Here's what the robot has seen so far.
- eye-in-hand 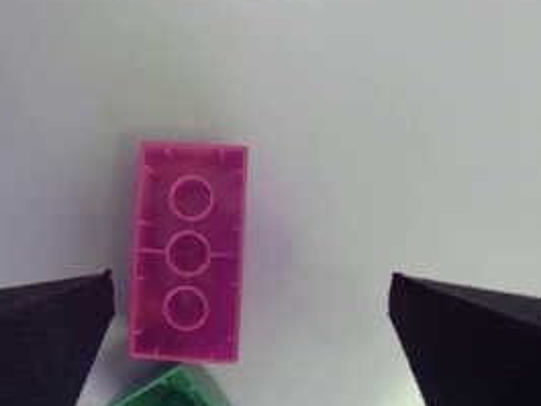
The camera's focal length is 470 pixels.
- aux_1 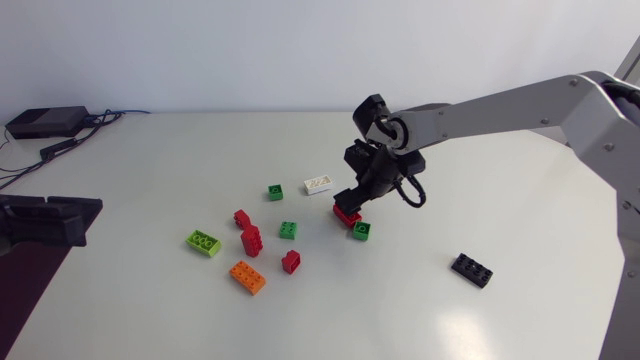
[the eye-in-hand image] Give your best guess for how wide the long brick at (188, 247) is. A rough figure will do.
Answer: 0.03 meters
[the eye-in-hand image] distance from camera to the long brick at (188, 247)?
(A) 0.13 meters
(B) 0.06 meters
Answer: A
